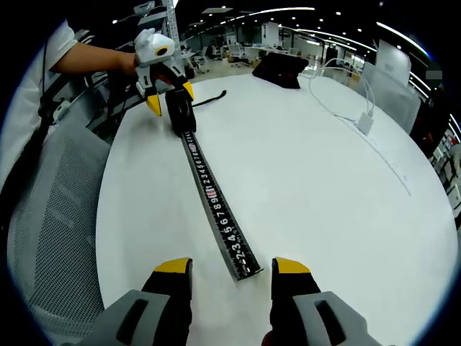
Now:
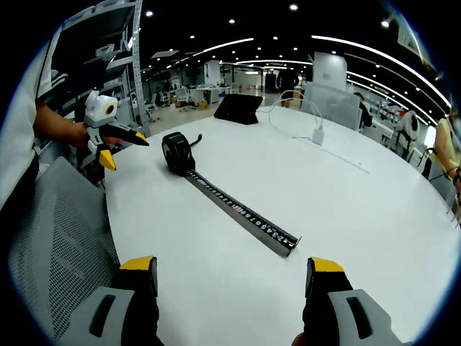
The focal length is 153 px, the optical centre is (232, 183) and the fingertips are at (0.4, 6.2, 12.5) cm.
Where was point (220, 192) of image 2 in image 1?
[205, 165]
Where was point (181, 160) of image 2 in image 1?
[180, 117]
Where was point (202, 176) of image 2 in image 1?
[196, 140]
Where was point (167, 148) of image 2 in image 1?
[168, 103]
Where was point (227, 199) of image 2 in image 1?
[207, 176]
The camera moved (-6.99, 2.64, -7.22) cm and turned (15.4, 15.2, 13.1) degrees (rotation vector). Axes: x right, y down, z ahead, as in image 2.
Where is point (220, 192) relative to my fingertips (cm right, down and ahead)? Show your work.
Match in image 1: (205, 165)
Lens distortion: small
Corrected for the turn = (205, 165) rotated by (-15.4, -15.2, -13.1) degrees = (161, 219)
Disparity in x = 161 − 220 = -59 px
Pixels from centre = 161 − 232 = -71 px
Depth = (focal length × move right − pixels from centre × move ahead) ÷ disparity = (153 × (-6.99) − (-71) × (-7.22)) ÷ (-59) = (-1069.47 − 512.62) ÷ (-59) = -1582.09 ÷ (-59) = 26.8 cm
Right of the camera = (x − centre x) × depth ÷ focal length = (220 − 232) × 26.8 ÷ 153 = -2.1 cm
Down from the camera = (y − centre y) × depth ÷ focal length = (192 − 183) × 26.8 ÷ 153 = 1.6 cm
From the fingertips = (right, down, depth) − fingertips = (-2.1, 1.6, 26.8) − (0.4, 6.2, 12.5) = (-2.5, -4.6, 14.3) cm
Is that point where the fingertips would close? no
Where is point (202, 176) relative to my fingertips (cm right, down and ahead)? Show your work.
Match in image 1: (196, 140)
Lens distortion: small
Corrected for the turn = (196, 140) rotated by (-15.4, -15.2, -13.1) degrees = (146, 195)
Disparity in x = 146 − 202 = -56 px
Pixels from centre = 146 − 232 = -86 px
Depth = (focal length × move right − pixels from centre × move ahead) ÷ disparity = (153 × (-6.99) − (-86) × (-7.22)) ÷ (-56) = (-1069.47 − 620.92) ÷ (-56) = -1690.39 ÷ (-56) = 30.2 cm
Right of the camera ≈ -6.1 cm
Down from the camera ≈ -1.3 cm
From the fingertips = (right, down, depth) − fingertips = (-6.1, -1.3, 30.2) − (0.4, 6.2, 12.5) = (-6.5, -7.5, 17.7) cm
Is that point where the fingertips would close? no
